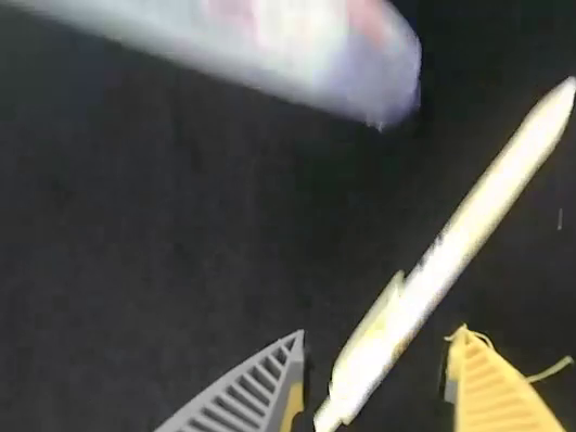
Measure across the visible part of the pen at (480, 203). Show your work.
Actual span ≈ 16.2 cm
Endpoints: (315, 427), (575, 77)
Span in pixels = √((575 - 315)² + (427 - 77)²) = 436 px
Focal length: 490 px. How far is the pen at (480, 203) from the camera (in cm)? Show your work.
Depth = focal length · actual span / span in pixels = 490 · 16.2 / 436 = 18.2 cm
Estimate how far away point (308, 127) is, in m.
0.198
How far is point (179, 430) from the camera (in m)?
0.092
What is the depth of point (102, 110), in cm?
21.3
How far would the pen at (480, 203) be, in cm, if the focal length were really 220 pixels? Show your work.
Depth = focal length · actual span / span in pixels = 220 · 16.2 / 436 = 8.2 cm
